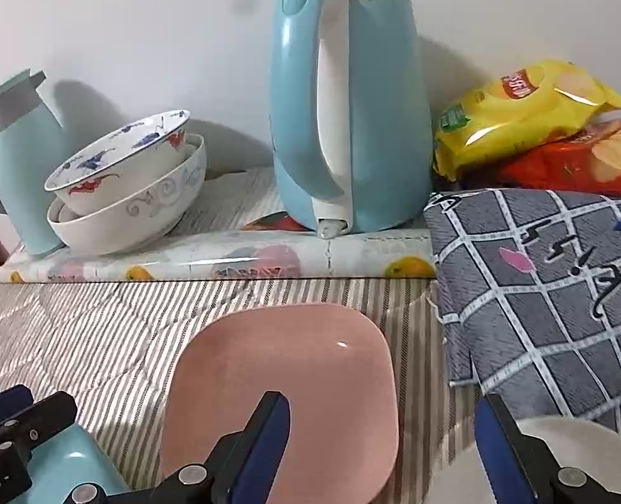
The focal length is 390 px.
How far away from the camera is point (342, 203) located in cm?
29.9

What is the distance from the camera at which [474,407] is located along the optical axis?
0.680 ft

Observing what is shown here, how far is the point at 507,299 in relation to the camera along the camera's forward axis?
19.3cm

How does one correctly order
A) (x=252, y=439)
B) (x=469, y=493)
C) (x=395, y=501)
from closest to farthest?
1. (x=252, y=439)
2. (x=469, y=493)
3. (x=395, y=501)

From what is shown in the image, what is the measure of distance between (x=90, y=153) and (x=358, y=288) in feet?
1.250

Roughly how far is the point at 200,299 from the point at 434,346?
0.649ft

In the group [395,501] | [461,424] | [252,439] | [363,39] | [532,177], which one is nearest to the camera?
[252,439]

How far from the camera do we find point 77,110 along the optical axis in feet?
1.506

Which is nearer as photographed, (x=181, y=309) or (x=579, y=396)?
(x=579, y=396)

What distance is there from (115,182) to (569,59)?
0.476m

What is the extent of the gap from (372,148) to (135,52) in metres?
0.341

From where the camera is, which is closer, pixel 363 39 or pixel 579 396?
pixel 579 396

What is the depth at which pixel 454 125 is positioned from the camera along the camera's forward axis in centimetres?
31.5

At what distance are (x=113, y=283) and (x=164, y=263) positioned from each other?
8.3 cm

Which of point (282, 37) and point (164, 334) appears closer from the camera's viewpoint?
point (282, 37)

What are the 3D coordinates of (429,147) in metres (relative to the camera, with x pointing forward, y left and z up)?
(0.312, -0.098, 0.091)

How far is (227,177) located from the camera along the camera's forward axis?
47.2cm

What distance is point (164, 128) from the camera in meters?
0.440

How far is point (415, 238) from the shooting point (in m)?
0.280

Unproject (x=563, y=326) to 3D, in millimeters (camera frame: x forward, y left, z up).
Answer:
(190, -148, -41)

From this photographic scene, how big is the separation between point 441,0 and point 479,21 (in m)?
0.044

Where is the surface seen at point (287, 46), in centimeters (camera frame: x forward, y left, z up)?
(20.5, 1.8, 12.0)

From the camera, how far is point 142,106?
0.449m
